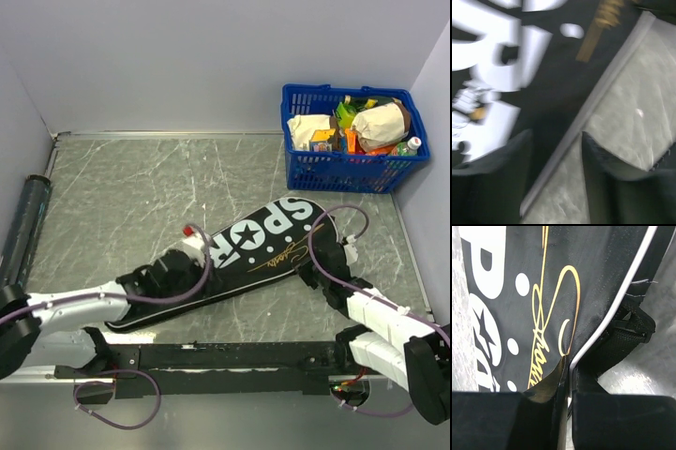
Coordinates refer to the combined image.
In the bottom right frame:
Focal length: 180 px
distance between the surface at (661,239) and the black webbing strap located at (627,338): 0.057 meters
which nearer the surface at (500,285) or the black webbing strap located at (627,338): the black webbing strap located at (627,338)
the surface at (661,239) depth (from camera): 0.091 meters
